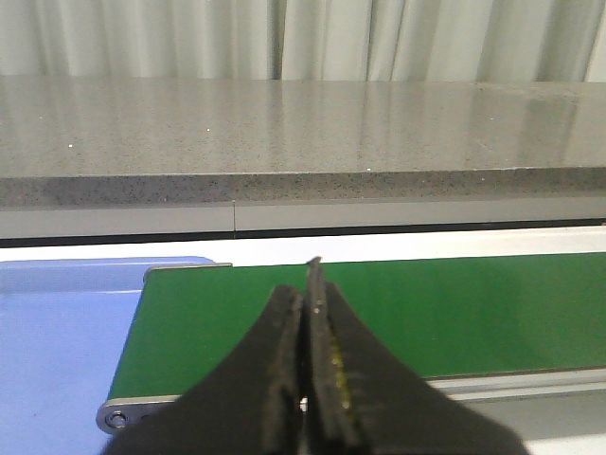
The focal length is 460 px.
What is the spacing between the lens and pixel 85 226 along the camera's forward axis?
59.1 centimetres

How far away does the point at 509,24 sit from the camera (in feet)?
3.829

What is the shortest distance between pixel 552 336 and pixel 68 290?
461mm

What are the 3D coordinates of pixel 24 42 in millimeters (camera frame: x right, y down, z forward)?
(-632, -371, 1058)

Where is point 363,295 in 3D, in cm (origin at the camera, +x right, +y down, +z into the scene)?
(5.2, 7.7, 40.5)

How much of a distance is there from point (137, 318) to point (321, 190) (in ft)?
0.979

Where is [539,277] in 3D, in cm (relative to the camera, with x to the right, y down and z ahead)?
(21.6, 6.5, 42.9)

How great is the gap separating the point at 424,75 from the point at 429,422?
123.7 cm

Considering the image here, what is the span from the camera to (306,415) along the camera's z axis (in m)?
0.096

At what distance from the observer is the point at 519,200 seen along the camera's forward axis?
645 mm

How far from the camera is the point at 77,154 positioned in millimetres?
621

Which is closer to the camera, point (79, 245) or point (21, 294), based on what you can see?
point (21, 294)

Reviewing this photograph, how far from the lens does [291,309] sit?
0.102m

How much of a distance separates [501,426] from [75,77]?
1.229 metres

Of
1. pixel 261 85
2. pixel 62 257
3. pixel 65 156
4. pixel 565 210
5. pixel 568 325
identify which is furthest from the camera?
pixel 261 85

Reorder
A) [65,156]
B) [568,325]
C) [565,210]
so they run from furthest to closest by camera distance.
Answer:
[565,210] > [65,156] > [568,325]

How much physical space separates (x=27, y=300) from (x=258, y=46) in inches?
31.31

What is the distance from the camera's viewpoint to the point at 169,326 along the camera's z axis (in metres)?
0.364

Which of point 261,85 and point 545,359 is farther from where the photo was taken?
point 261,85

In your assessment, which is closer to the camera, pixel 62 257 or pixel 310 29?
pixel 62 257

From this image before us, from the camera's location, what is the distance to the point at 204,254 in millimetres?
581

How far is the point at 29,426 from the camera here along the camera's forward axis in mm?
353

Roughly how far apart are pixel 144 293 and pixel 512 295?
31.8cm
